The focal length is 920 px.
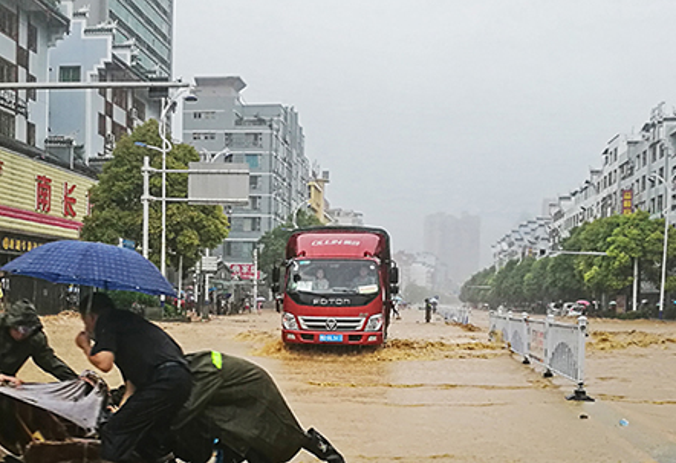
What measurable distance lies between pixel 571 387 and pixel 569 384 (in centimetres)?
41

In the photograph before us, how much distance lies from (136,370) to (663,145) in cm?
8046

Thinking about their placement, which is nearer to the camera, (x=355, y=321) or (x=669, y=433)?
(x=669, y=433)

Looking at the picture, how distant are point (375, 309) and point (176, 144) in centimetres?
2542

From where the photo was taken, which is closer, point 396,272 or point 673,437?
point 673,437

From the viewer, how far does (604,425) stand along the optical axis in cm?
981

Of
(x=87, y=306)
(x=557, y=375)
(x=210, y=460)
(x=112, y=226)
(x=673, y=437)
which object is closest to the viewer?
(x=87, y=306)

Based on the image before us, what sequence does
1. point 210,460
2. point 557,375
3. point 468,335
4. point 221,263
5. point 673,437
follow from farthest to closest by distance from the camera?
point 221,263
point 468,335
point 557,375
point 673,437
point 210,460

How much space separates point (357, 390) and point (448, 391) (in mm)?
1318

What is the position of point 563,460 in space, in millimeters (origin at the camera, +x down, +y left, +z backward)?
(1892, -1850, -7667)

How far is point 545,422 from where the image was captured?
9995 mm

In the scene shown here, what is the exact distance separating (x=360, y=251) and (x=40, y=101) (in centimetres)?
2955

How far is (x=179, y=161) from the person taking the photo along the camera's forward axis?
40899 mm

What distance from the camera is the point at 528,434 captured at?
9.15 meters

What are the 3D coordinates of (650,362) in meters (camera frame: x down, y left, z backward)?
(2.75, -6.49, -19.64)

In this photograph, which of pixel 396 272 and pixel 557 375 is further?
pixel 396 272

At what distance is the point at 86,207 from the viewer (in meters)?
43.1

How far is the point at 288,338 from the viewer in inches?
798

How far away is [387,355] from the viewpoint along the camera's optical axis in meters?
19.9

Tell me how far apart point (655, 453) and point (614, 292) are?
73404 mm

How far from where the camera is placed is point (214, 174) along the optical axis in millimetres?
33838

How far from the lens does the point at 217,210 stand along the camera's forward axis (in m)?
44.0

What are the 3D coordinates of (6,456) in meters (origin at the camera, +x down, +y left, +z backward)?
(1.38, 2.03, -5.45)
